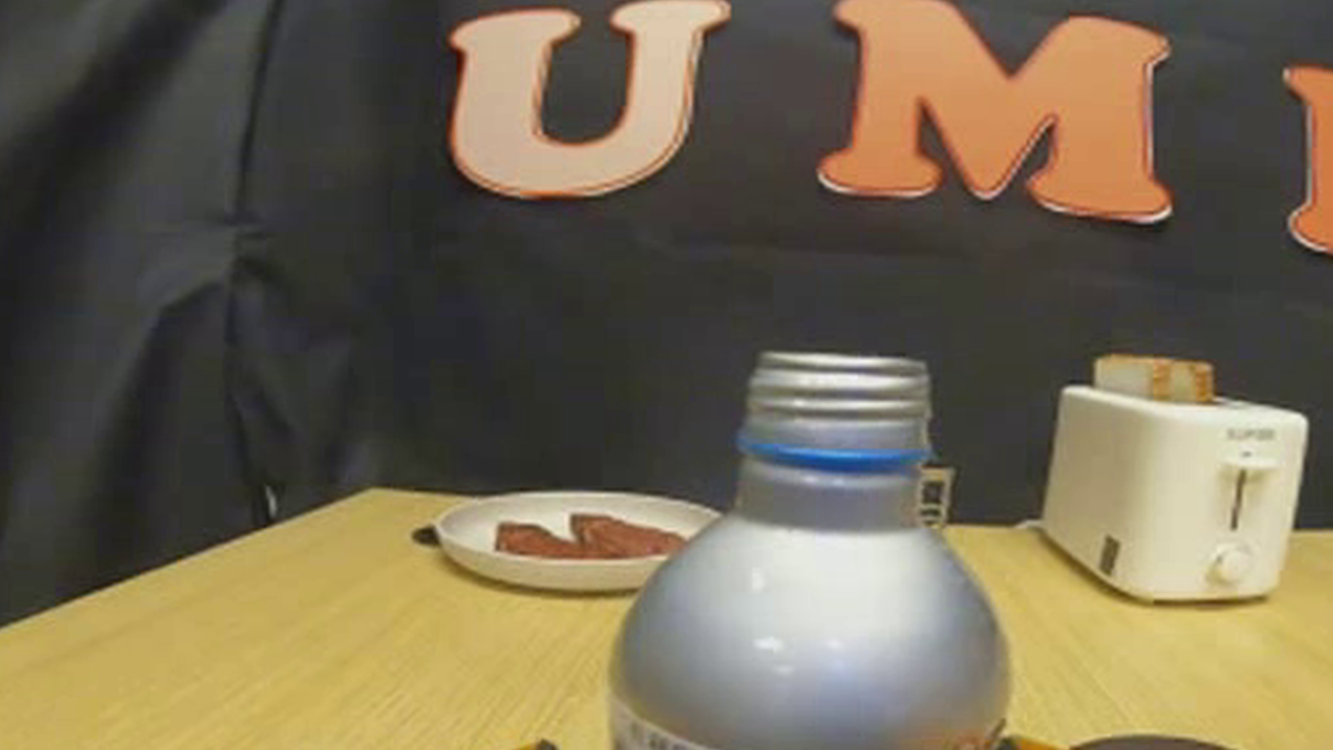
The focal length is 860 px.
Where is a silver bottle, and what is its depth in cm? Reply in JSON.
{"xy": [806, 714], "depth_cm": 11.7}
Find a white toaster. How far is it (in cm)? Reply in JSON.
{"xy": [1170, 492], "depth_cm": 51.3}
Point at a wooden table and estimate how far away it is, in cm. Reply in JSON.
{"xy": [151, 714], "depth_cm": 30.7}
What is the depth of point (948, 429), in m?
0.859
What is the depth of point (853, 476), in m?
0.127
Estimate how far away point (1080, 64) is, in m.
0.768
